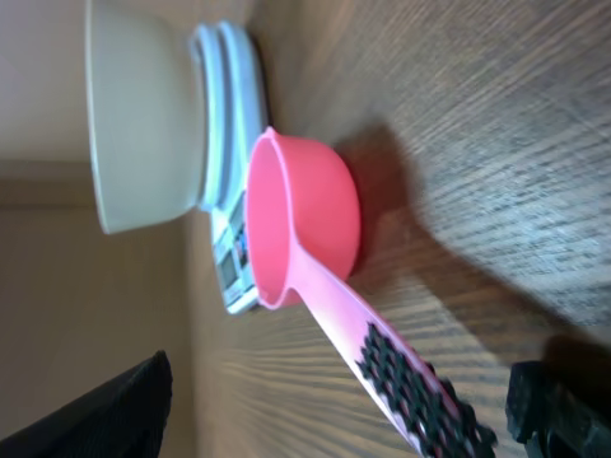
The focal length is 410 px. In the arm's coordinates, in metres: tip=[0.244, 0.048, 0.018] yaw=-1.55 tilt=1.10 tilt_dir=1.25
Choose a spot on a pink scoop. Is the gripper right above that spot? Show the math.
Pink scoop: at (301, 191)
Spot straight below the gripper: (378, 371)
Offset right in the picture ≈ -0.060 m
Offset up in the picture ≈ 0.041 m
Picture right, in the arm's axes = (cos(yaw), sin(yaw)) = (cos(-1.55), sin(-1.55)) = (0.021, -1.000)
Picture up, in the arm's axes = (-sin(yaw), cos(yaw)) = (1.000, 0.021)
Move = offset right · picture right + offset up · picture up = -0.060 · (0.021, -1.000) + 0.041 · (1.000, 0.021) = (0.040, 0.061) m
Target = tip + move = (0.244, 0.048) + (0.040, 0.061) = (0.284, 0.109) m
Length of the move = √(0.040² + 0.061²) = 0.073 m
Lined up (within 0.02 m)? 0.073 ≥ 0.02, so no
